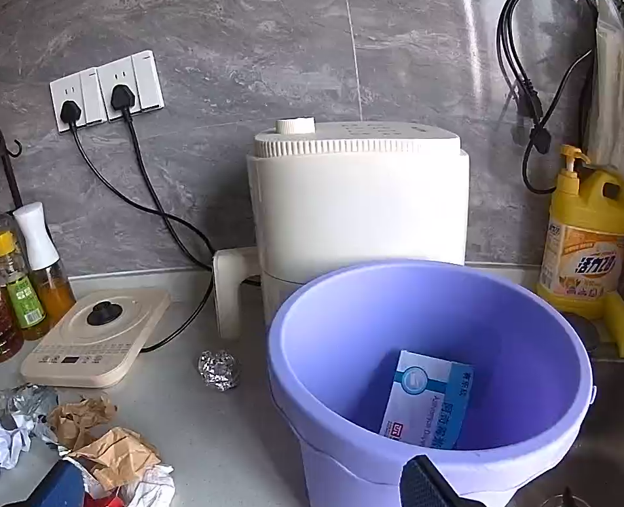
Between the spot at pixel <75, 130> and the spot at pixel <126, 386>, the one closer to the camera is the spot at pixel <126, 386>.
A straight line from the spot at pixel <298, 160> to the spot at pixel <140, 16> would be 14.6 inches long.
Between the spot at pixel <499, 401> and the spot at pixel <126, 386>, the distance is 15.7 inches.
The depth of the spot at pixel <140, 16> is 17.8 inches.
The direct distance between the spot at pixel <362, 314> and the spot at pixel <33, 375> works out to 16.1 inches.
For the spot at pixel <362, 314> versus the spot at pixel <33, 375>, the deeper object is the spot at pixel <33, 375>.
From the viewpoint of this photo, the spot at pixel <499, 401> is 10.6 inches away.
